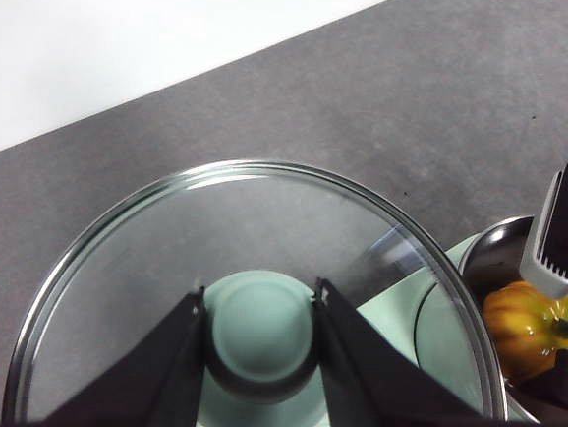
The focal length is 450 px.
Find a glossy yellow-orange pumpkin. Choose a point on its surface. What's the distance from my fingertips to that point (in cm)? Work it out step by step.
Where the fingertips would meet: pixel (264, 298), depth ≈ 12.3 cm
Glossy yellow-orange pumpkin: pixel (527, 323), depth ≈ 28.9 cm
Ahead = object depth - fingertip depth = 28.9 - 12.3 = 16.6 cm
Right of the fingertips ≈ 17.1 cm
Down from the fingertips ≈ 5.5 cm
Straight-line distance = √(ahead² + right² + down²) = √(16.6² + 17.1² + 5.5²) = 24.5 cm
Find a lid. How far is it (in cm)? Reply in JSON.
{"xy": [208, 222], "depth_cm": 46.2}
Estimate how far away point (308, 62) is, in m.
0.623
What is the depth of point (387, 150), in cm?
54.3
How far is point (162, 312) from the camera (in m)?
0.397
